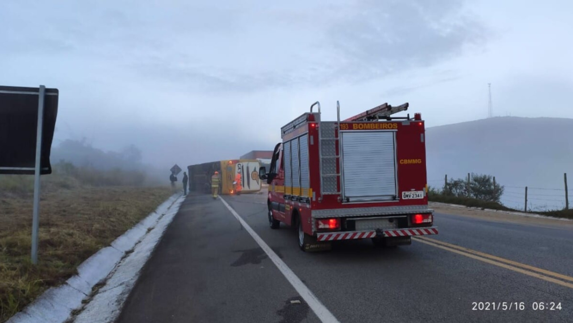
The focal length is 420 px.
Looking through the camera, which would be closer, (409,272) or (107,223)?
(409,272)

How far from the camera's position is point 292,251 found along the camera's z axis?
8961 mm

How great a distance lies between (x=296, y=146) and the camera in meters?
8.91

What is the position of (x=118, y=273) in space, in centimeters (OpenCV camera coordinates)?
(-314, 210, 793)

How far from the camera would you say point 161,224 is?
1596 centimetres

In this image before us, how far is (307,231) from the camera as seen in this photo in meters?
8.05

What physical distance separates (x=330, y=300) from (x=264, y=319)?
3.21ft

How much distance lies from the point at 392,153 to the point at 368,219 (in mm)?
1333

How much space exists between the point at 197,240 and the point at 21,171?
17.0 feet

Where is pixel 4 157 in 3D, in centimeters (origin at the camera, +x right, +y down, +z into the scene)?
(-453, -6, 681)

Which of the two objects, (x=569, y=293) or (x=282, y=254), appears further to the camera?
(x=282, y=254)

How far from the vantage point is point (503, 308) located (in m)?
4.89

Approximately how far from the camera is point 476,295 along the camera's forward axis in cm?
541

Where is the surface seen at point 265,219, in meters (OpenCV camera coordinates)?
(-0.76, 2.12, 15.56)

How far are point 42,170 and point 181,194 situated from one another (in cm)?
3297

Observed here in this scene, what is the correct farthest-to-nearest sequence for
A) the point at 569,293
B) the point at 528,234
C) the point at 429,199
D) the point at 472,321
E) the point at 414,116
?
the point at 429,199 → the point at 528,234 → the point at 414,116 → the point at 569,293 → the point at 472,321

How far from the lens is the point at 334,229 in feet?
25.4

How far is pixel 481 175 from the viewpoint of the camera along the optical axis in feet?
96.5

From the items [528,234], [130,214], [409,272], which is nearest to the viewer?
[409,272]

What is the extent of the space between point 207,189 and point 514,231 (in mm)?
31676

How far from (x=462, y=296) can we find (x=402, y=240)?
3.19m

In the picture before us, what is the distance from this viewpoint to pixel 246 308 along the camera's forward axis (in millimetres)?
5324

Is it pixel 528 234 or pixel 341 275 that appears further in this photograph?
pixel 528 234
